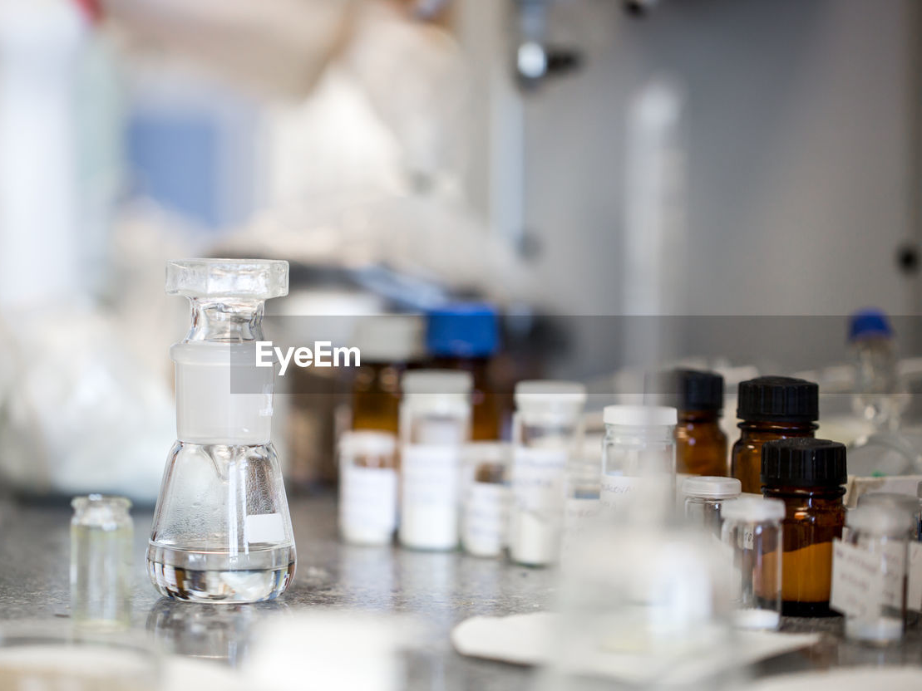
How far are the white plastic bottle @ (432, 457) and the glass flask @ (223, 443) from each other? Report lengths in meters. The straight-line distance between the white plastic bottle @ (432, 457) and the glass flask @ (223, 443) is 0.125 meters.
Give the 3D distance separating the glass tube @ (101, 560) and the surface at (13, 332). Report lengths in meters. The Euclidean distance from the glass tube @ (101, 560) to the surface at (13, 332) measures 0.278 meters.
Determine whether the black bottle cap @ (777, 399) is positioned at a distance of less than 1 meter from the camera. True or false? true
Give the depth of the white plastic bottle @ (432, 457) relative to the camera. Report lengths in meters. The white plastic bottle @ (432, 457) lies at roughly 0.679 meters from the camera.
